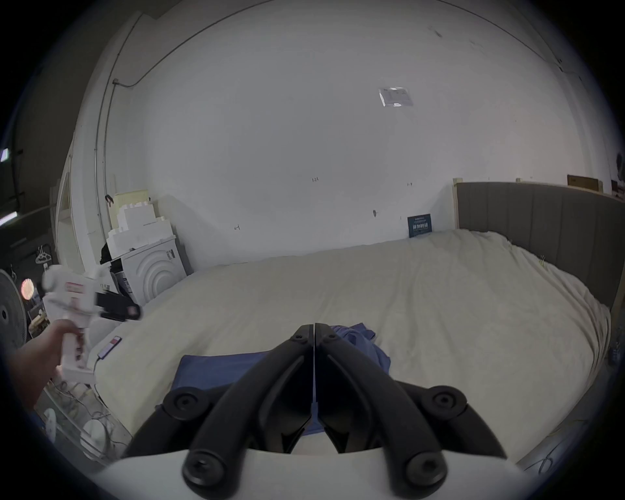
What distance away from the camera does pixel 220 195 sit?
4.135 feet

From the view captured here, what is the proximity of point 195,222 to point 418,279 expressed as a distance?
161.0cm

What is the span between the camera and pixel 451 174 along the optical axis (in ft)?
3.226

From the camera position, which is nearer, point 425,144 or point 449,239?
point 449,239

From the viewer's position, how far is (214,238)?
136.8cm

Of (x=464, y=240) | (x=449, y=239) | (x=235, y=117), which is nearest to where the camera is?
(x=464, y=240)

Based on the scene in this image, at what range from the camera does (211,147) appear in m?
1.159

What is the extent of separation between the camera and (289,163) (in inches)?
44.52

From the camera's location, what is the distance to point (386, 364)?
1.000 ft

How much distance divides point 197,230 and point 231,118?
947 millimetres

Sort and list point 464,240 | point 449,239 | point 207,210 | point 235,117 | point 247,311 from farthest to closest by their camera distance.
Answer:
point 207,210 → point 235,117 → point 449,239 → point 464,240 → point 247,311

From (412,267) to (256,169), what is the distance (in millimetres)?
1130

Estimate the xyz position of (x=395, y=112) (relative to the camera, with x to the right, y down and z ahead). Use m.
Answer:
(0.554, -0.918, 0.931)

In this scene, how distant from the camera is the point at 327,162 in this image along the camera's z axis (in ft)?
3.607

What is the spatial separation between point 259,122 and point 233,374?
1.401 m

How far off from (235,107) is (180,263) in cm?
134.5

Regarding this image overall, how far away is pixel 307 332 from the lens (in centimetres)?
9.8

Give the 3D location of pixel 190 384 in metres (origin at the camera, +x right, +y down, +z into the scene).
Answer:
(-0.291, 0.320, 0.300)

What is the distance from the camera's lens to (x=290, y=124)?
1051mm

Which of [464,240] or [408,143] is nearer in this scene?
[464,240]

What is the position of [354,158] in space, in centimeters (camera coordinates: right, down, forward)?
(26.7, -58.6, 106.9)

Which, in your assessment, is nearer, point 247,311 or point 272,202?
point 247,311

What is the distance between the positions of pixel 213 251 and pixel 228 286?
0.674m
